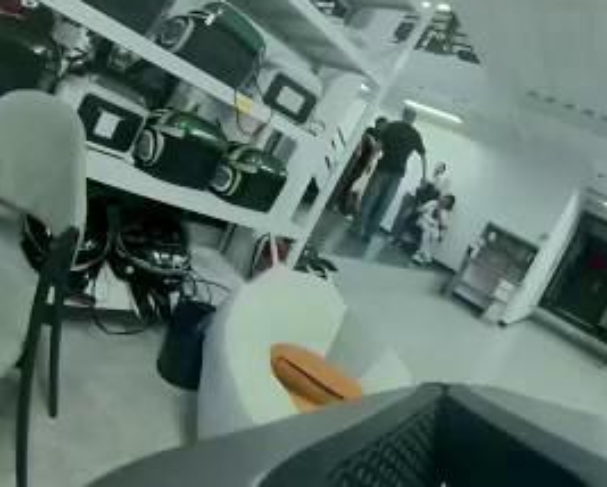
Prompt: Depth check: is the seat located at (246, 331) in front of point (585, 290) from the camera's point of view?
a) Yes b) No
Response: a

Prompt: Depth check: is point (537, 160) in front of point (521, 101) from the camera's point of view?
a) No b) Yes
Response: a

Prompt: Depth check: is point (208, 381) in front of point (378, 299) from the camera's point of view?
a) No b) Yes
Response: b

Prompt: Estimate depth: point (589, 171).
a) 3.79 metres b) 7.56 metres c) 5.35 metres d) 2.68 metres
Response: a

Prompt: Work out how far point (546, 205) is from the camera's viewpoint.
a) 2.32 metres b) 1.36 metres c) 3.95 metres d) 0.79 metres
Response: c

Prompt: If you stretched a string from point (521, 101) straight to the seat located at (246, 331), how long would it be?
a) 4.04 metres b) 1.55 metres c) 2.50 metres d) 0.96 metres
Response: a

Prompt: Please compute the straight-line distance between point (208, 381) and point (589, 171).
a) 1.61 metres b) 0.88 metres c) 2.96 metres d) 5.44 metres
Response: d

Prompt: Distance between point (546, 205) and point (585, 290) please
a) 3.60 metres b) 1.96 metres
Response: b

